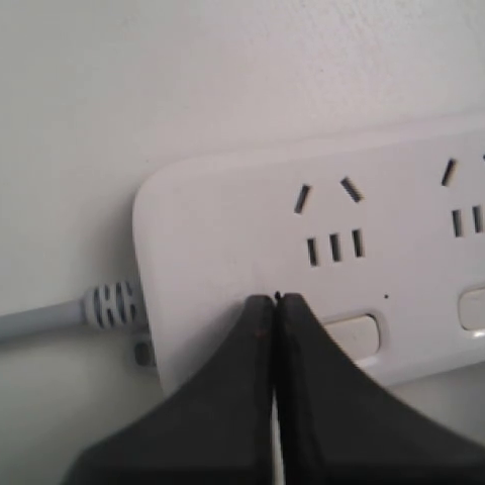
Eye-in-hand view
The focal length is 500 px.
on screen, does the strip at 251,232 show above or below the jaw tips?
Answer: above
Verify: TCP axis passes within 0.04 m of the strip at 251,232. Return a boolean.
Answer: true
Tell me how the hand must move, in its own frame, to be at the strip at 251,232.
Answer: left by 0.006 m; up by 0.025 m; forward by 0.014 m
